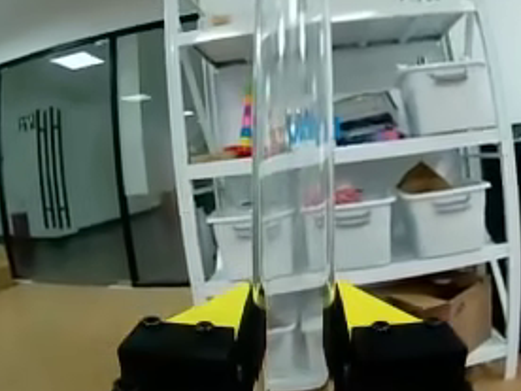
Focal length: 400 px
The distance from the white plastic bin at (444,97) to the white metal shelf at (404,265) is 58 cm.
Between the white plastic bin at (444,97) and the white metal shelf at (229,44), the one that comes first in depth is the white plastic bin.
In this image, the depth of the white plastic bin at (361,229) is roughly 127 cm.
